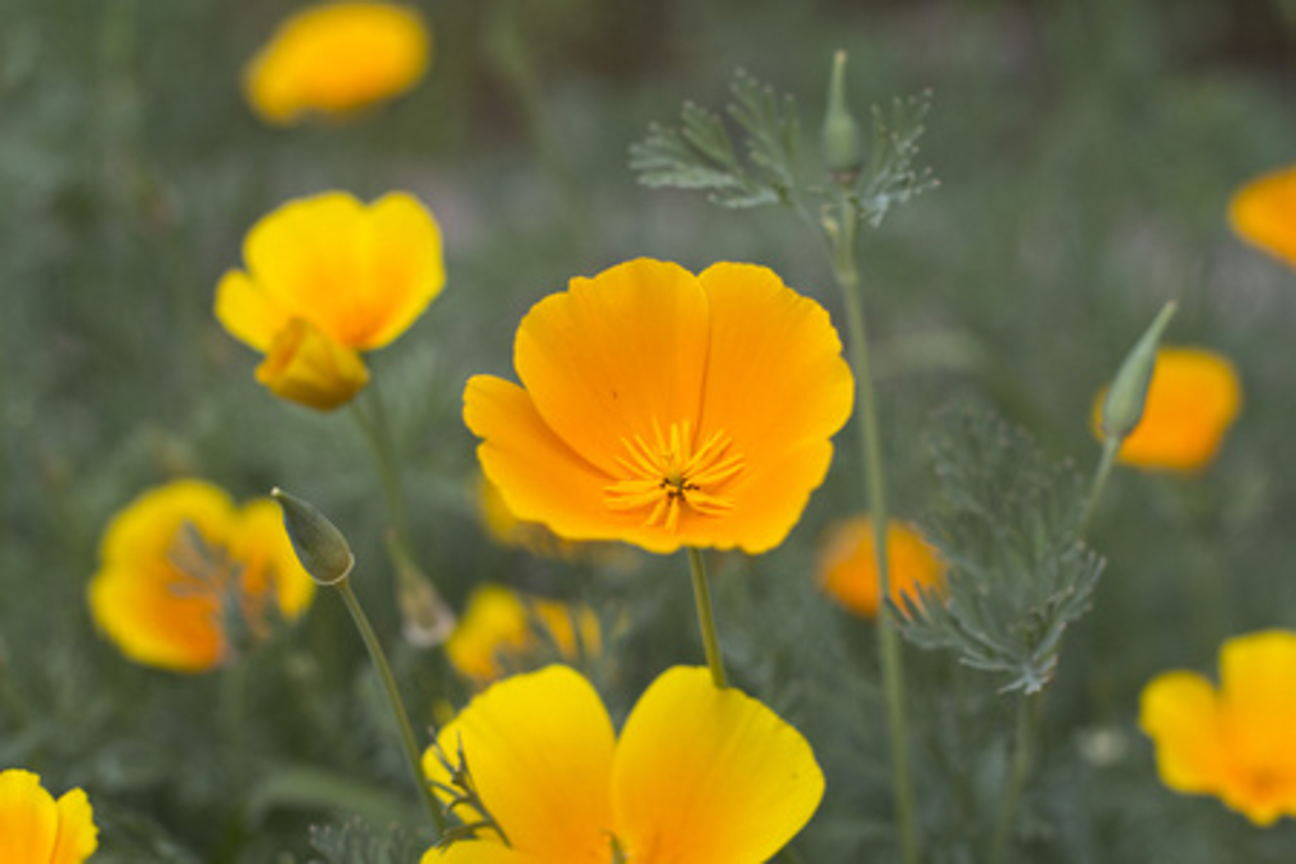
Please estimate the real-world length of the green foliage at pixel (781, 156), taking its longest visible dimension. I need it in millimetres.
That's around 44 mm.
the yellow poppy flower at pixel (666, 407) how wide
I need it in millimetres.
Close to 52 mm.
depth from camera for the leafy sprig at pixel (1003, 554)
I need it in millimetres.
About 351 mm from the camera.
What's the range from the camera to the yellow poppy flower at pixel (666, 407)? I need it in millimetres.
The yellow poppy flower at pixel (666, 407) sits about 334 mm away.
